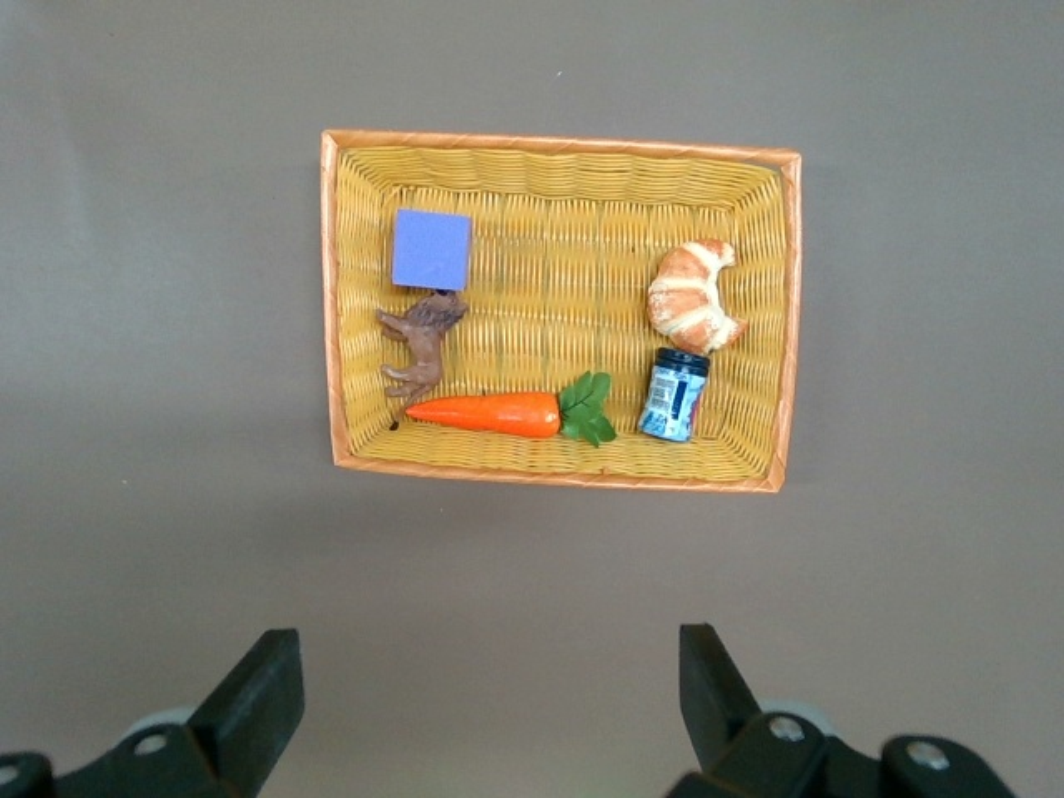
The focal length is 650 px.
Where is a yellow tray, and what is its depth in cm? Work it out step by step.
Pixel: (559, 469)
Opposite edges: (324, 299), (797, 322)
Apparent size = sqrt((797 - 324)**2 + (322 - 299)**2) = 474 px
Physical size ~ 39.9 cm
Depth = focal length * physical size / apparent size = 650 * 39.9 / 474 = 54.7 cm
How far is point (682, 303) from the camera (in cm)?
55.2
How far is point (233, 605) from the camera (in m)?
0.636
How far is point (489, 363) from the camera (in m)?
0.607
